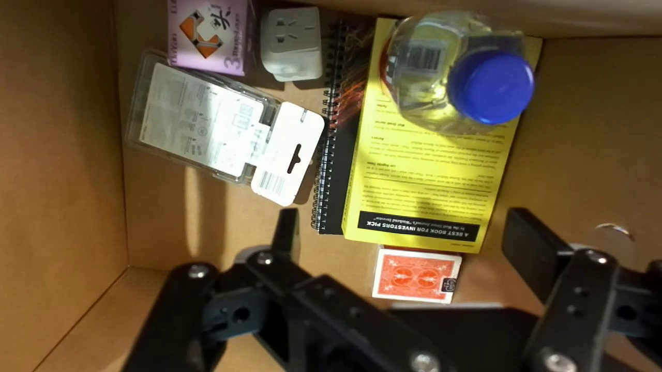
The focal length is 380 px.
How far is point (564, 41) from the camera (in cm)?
28.9
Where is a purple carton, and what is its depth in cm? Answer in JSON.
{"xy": [210, 35], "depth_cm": 29.5}
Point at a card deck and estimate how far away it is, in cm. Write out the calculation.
Pixel: (416, 276)
Edges: (375, 272), (457, 280)
Apparent size = sqrt((457 - 375)^2 + (280 - 272)^2) = 82 px
True size ≈ 9.4 cm
Depth = focal length * true size / apparent size = 380 * 9.4 / 82 = 43.6 cm
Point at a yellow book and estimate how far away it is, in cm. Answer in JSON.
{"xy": [423, 186], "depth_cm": 36.4}
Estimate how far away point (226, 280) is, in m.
0.112
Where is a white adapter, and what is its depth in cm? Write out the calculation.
Pixel: (291, 44)
Edges: (260, 46), (321, 42)
Apparent size = sqrt((321 - 260)^2 + (46 - 42)^2) = 61 px
True size ≈ 5.0 cm
Depth = focal length * true size / apparent size = 380 * 5.0 / 61 = 31.1 cm
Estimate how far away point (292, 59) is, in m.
0.306
